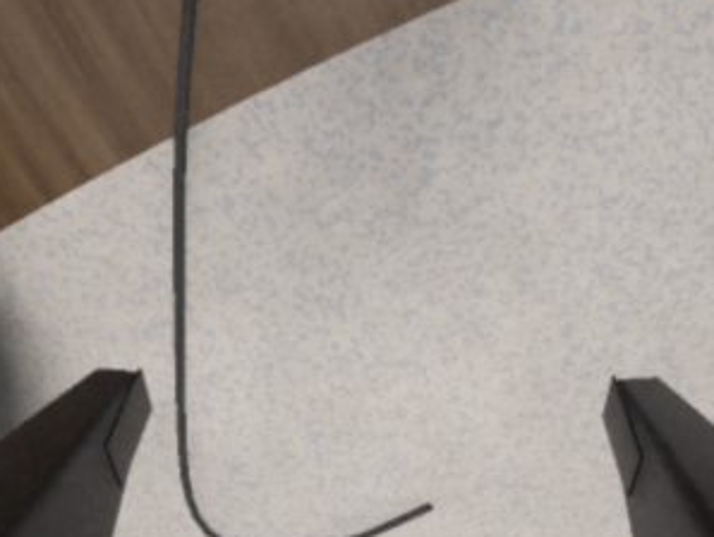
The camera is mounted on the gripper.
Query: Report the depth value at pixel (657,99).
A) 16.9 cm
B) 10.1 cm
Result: A)
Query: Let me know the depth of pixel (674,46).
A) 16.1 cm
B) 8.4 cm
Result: A)
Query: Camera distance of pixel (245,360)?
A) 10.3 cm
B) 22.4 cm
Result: B)
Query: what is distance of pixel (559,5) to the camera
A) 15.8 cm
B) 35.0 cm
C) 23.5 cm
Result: A)
